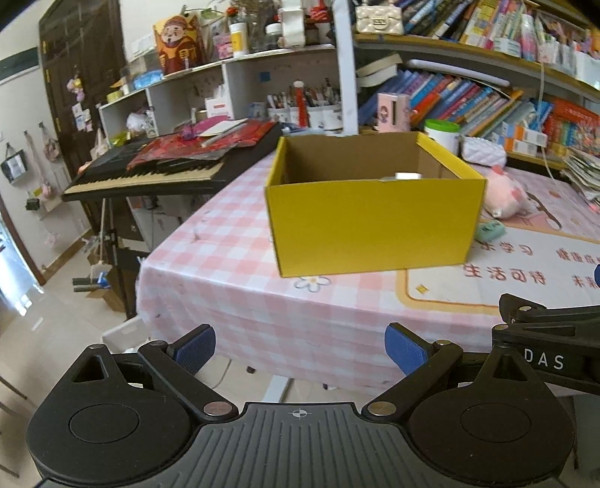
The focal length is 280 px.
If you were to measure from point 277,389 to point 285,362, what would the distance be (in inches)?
25.12

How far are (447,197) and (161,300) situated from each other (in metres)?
0.436

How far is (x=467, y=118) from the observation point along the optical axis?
650 millimetres

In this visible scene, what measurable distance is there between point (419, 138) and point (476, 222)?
211 mm

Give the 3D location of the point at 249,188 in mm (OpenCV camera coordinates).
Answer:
(-108, -146, 561)

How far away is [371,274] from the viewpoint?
0.323m

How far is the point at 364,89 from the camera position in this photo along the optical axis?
70.8 cm

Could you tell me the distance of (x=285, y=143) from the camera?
0.422m

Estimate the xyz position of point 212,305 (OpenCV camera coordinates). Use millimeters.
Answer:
(-122, 64, 369)

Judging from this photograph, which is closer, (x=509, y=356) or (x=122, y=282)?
(x=509, y=356)

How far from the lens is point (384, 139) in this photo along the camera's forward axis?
16.68 inches

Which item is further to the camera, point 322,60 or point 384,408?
point 322,60

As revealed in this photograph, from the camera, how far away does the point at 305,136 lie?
0.426m

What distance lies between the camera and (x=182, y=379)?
0.232ft

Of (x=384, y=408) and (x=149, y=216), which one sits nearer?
(x=384, y=408)

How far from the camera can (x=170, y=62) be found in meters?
0.729

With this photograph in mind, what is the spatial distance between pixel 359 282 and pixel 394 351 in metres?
0.194

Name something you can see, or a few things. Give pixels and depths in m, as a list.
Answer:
- yellow box (371,221): 0.282 m
